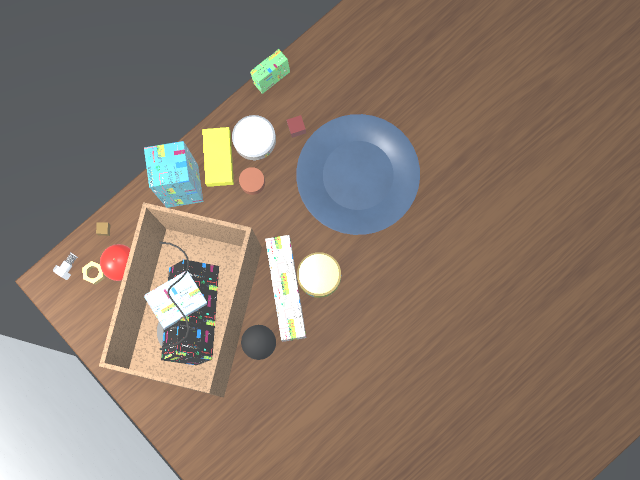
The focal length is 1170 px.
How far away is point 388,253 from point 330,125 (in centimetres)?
27.9

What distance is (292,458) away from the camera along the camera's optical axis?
7.298ft

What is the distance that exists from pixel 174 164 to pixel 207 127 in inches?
9.08

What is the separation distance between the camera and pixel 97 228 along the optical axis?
229.0cm

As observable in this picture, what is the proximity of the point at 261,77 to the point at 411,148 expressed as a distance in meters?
0.325

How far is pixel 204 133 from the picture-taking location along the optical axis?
230.6cm

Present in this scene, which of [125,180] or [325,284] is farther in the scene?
[125,180]

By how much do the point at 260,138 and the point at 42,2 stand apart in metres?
1.391

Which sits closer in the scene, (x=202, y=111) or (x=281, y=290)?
(x=281, y=290)

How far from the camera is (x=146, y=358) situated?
2263 millimetres

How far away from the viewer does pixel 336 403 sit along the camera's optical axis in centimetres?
223.9

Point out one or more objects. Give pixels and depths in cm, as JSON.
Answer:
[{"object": "cube", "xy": [296, 126], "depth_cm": 230.2}, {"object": "block", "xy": [218, 156], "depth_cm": 229.7}]

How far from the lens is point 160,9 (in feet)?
11.100

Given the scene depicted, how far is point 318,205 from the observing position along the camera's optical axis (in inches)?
90.26

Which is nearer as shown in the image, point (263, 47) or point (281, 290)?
point (281, 290)

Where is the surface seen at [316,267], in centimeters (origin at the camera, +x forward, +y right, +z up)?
(224.9, -0.7, -5.3)

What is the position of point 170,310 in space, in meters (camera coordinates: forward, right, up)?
(2.127, -0.271, -0.128)

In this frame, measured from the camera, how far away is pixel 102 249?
7.564 feet
